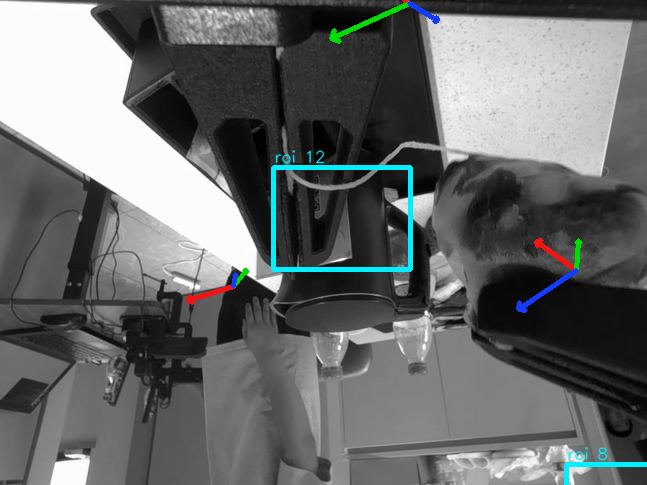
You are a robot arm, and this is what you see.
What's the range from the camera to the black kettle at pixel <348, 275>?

approximately 43.0 cm

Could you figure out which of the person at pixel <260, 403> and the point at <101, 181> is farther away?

the person at pixel <260, 403>

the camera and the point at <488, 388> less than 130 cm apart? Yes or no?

no

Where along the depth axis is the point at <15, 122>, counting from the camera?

approximately 44.7 cm

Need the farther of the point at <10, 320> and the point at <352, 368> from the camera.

the point at <352, 368>

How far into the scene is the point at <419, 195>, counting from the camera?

approximately 60.6 cm

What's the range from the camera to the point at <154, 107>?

approximately 33.7 cm

